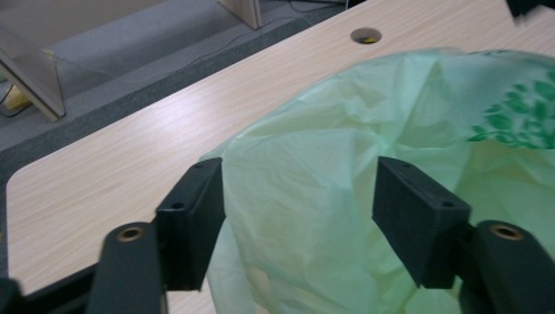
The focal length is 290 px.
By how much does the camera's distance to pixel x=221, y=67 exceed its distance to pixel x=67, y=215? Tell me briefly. Roughly 1.235 meters.
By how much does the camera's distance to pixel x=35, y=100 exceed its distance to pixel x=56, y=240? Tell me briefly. Roughly 1.040 meters.
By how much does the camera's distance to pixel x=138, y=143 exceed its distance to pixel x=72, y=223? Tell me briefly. Roughly 0.062 meters.
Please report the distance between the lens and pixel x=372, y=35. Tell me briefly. Roughly 0.471 meters from the viewpoint.
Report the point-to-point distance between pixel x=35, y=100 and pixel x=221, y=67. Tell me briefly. Best guess: 0.902 meters.
